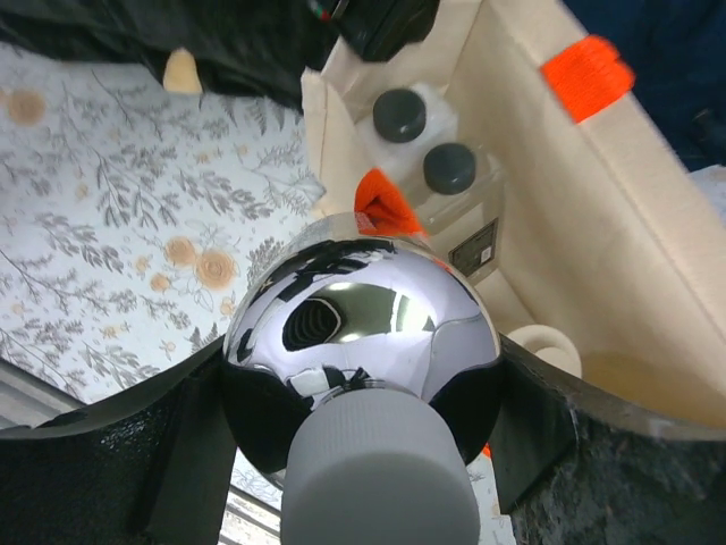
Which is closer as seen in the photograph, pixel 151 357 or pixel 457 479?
pixel 457 479

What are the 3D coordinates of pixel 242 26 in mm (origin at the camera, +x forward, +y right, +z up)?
(334, -95, 191)

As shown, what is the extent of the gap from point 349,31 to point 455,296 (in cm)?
16.4

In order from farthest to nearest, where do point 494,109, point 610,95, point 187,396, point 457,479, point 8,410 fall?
point 8,410 > point 494,109 > point 610,95 > point 187,396 > point 457,479

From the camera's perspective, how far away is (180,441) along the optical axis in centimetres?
9.0

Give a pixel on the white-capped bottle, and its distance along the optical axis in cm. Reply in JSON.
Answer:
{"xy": [361, 319], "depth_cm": 10.1}

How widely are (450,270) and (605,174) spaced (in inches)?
7.00

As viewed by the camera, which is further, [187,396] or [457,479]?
[187,396]

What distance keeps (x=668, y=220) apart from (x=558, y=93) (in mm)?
92

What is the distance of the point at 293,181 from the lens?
464 millimetres

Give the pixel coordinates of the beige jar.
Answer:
(543, 351)

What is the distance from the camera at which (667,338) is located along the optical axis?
10.44 inches

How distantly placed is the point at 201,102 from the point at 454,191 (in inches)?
12.39

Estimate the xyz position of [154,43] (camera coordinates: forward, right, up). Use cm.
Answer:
(37.1, -17.9, 19.8)

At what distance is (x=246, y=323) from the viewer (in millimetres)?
108

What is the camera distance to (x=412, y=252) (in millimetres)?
112

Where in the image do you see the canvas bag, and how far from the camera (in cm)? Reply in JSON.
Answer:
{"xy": [635, 227], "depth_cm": 24.2}

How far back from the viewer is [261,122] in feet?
1.53

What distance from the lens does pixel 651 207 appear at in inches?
9.29

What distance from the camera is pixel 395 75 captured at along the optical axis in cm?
29.2
